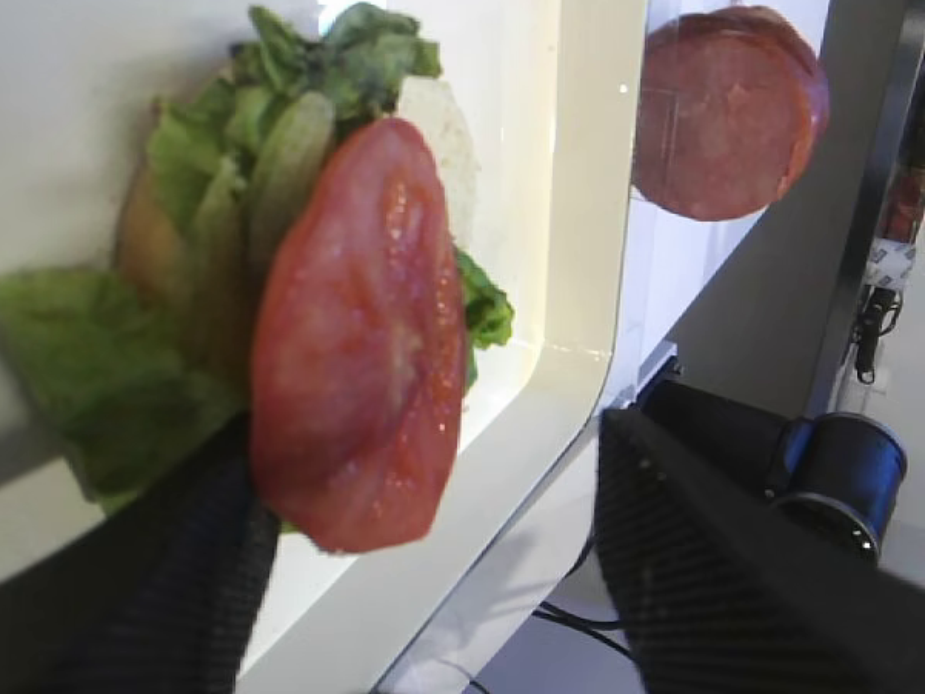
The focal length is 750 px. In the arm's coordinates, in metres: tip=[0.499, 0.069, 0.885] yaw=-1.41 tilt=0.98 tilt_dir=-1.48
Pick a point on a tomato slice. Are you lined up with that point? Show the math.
Tomato slice: at (359, 362)
Where the gripper would land if lowered vertically: (396, 444)
Gap right in the image: about -0.007 m
Gap up in the image: about 0.018 m
Image right, in the arm's axes = (cos(yaw), sin(yaw)) = (cos(-1.41), sin(-1.41)) = (0.160, -0.987)
Image up, in the arm's axes = (-sin(yaw), cos(yaw)) = (0.987, 0.160)
Move = gap right * image right + gap up * image up = -0.007 * (0.160, -0.987) + 0.018 * (0.987, 0.160) = (0.017, 0.010) m
Target = tip + move = (0.499, 0.069) + (0.017, 0.010) = (0.516, 0.079) m
Distance to move = sqrt(0.017^2 + 0.010^2) = 0.01972 m
Lined up (within 0.02 m)? 0.01972 < 0.02, so yes
